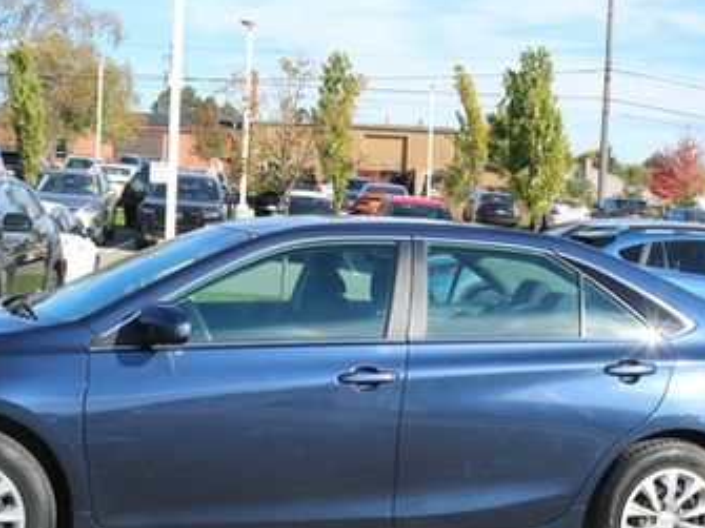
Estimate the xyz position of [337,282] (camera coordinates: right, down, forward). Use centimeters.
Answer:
(-6, 8, 556)

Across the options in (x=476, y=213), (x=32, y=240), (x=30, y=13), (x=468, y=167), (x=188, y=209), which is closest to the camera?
(x=32, y=240)

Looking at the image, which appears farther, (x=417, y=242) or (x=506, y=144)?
(x=506, y=144)

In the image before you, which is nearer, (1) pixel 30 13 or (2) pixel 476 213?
(2) pixel 476 213

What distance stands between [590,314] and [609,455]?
64 cm

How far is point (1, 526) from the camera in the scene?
5.00 metres

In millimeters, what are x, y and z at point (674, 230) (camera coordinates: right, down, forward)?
(3312, -335, 13666)

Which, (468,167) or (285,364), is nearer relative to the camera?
(285,364)

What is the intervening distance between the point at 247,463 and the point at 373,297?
3.04 feet

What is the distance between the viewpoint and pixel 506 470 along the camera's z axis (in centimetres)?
545

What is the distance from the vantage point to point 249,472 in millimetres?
5154

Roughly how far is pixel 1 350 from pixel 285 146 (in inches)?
1332

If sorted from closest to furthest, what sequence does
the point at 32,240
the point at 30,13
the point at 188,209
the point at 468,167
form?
the point at 32,240 < the point at 188,209 < the point at 468,167 < the point at 30,13

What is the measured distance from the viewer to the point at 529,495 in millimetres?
5495

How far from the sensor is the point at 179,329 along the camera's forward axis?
5.09 meters

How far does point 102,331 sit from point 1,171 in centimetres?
1034

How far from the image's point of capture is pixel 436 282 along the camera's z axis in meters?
5.64

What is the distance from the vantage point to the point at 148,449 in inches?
199

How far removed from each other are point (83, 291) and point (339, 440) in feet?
4.69

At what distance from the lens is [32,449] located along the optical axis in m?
5.09

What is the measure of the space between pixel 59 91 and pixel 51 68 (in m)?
1.68

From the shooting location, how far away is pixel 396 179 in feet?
257

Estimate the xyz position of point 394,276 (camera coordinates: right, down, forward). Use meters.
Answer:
(0.18, 0.06, 5.60)
